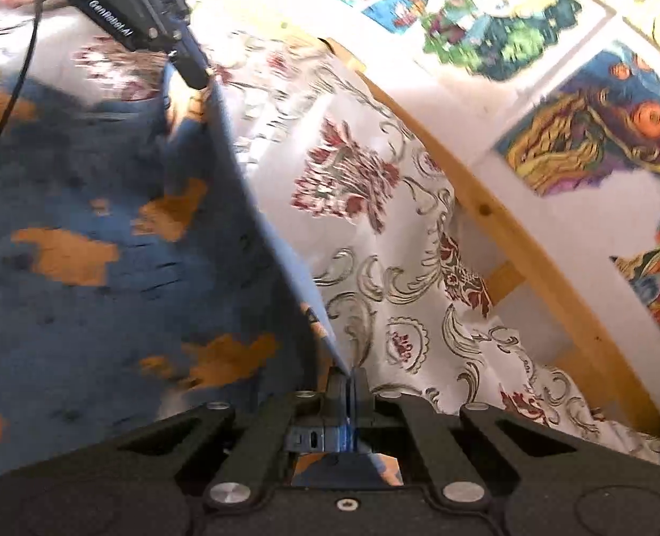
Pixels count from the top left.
Prompt: I want to know how far the surface at (649, 429) is from the camera. (Unit: centimetres) Number only.
Response: 46.4

Prompt: Which sits in front relative to the camera, the surface at (141, 31) or the surface at (74, 235)?
Response: surface at (141, 31)

Prompt: Camera-to-surface at (256, 38) range in centimetres? Number only.
Response: 51.6

Prompt: How far is it from the surface at (256, 38) over to the surface at (141, 31) in centimetres? Number only.
Response: 40.1

Prompt: How far is the surface at (611, 115) from me, looking through this camera in centimetres? Number only.
Response: 55.2

Prompt: What is the distance between the camera and the surface at (96, 299) in centimetres? Number only.
Response: 22.7

Prompt: Estimate the distance between the camera and the surface at (216, 417). (Unit: centimetres) Number only.
Response: 8.0

